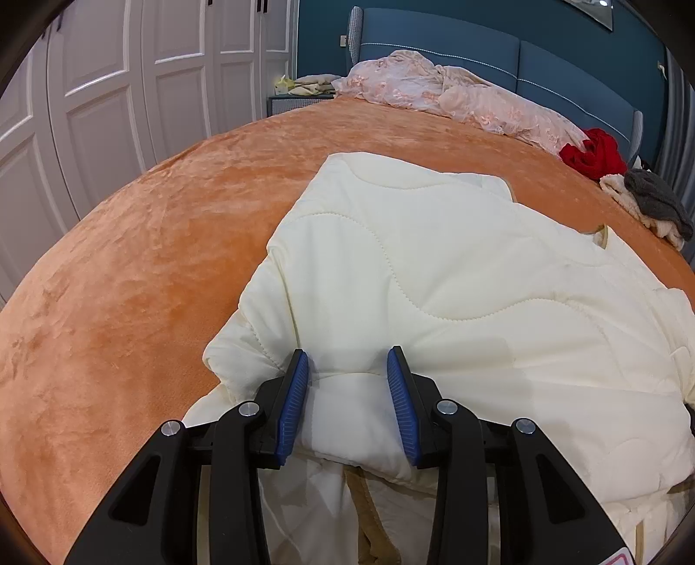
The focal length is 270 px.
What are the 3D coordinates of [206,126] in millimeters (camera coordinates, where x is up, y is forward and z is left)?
(781, 967, 667)

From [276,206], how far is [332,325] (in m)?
0.146

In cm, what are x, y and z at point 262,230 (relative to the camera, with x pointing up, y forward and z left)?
(4.8, 19.7, 6.6)

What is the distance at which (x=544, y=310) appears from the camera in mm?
127

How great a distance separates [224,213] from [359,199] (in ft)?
0.415

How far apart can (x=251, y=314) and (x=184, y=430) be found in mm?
66

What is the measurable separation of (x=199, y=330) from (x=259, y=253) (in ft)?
0.231

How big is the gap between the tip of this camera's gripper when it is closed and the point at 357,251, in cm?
5.7

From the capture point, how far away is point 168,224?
7.79 inches

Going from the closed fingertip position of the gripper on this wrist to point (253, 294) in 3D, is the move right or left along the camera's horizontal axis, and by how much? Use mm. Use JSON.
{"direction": "left", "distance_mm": 45}

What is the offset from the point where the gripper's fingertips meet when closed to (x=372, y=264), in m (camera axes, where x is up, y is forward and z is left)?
(0.049, 0.007, -0.013)

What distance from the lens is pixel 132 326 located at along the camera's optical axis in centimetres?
12.5

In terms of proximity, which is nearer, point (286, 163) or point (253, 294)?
point (253, 294)

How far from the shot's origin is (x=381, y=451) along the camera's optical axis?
0.295 ft

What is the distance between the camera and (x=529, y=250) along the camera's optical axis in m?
0.147

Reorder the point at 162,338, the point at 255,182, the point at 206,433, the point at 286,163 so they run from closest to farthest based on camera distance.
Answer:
the point at 206,433 → the point at 162,338 → the point at 255,182 → the point at 286,163

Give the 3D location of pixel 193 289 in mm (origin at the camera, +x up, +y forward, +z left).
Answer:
(2, 150, 97)

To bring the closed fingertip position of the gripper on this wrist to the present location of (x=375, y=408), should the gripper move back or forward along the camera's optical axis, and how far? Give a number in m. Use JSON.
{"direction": "back", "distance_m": 0.026}

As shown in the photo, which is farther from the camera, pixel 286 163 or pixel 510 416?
pixel 286 163

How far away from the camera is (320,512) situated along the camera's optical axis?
3.03 inches

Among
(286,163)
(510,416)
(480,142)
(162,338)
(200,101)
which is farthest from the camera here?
(200,101)

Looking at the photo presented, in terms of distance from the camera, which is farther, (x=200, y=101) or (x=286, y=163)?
(x=200, y=101)

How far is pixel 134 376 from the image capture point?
0.344 feet

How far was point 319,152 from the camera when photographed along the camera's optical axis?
1.120 ft

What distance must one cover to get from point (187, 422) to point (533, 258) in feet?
0.685

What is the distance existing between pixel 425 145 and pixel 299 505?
526 mm

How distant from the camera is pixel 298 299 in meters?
0.128
